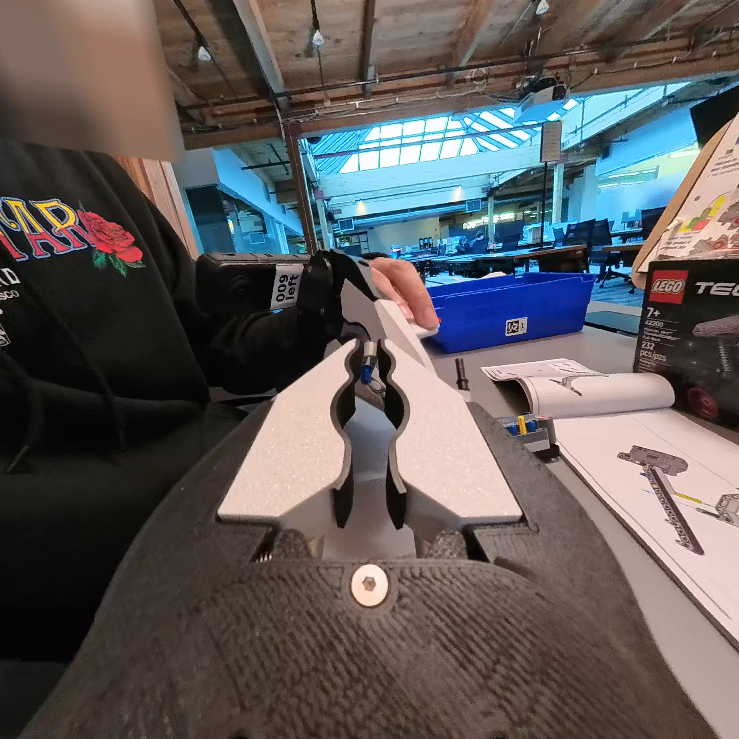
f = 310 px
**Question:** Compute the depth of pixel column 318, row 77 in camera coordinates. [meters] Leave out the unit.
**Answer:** 4.263

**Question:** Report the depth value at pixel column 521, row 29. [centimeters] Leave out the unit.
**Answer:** 397.7

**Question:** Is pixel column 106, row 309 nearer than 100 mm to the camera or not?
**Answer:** No

